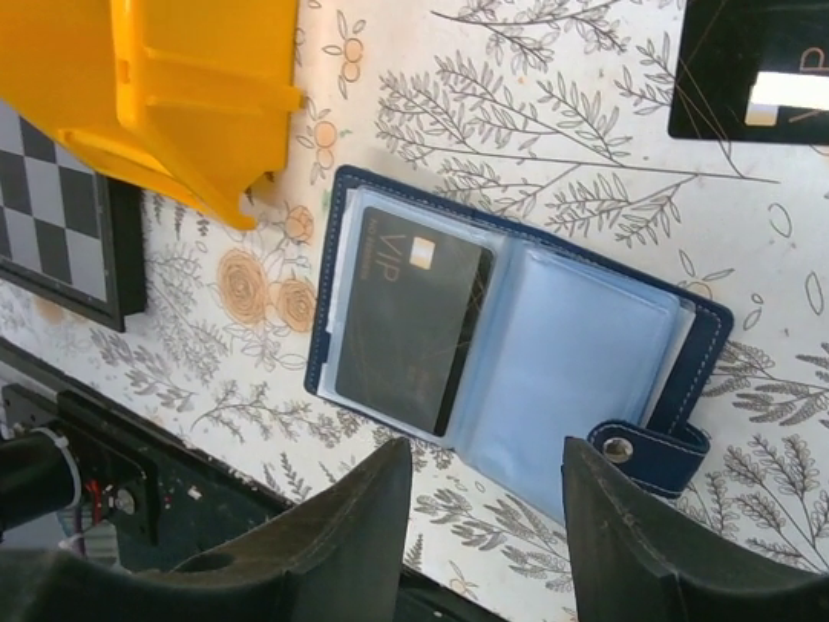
[request] Which is shorter in length in real life, the dark card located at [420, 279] or the card holder located at [570, 320]?
[reply] the dark card
[request] Is the dark card sitting left or right of the card holder located at [570, 320] in the photo?
[reply] left
